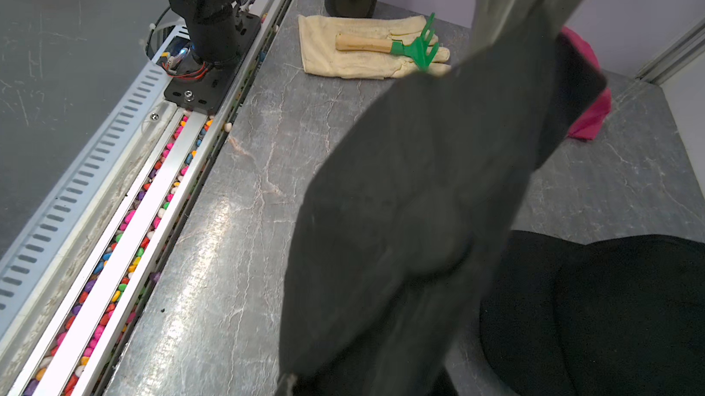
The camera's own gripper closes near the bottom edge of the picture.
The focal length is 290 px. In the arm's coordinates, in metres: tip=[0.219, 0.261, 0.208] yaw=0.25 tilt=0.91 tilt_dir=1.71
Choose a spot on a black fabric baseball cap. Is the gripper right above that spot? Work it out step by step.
Black fabric baseball cap: at (606, 321)
Going straight down, the gripper lands at: (295, 379)
Gap right in the picture ≈ 0.278 m
Gap up in the picture ≈ 0.047 m
Picture right, in the arm's axes = (cos(yaw), sin(yaw)) = (cos(0.25), sin(0.25)) = (0.969, 0.247)
Picture up, in the arm's axes = (-sin(yaw), cos(yaw)) = (-0.247, 0.969)
Move = gap right × picture right + gap up × picture up = 0.278 × (0.969, 0.247) + 0.047 × (-0.247, 0.969) = (0.258, 0.114) m
Target = tip + move = (0.219, 0.261) + (0.258, 0.114) = (0.477, 0.375) m
Distance to move = √(0.258² + 0.114²) = 0.282 m
Lined up (within 0.02 m)? 0.282 ≥ 0.02, so no
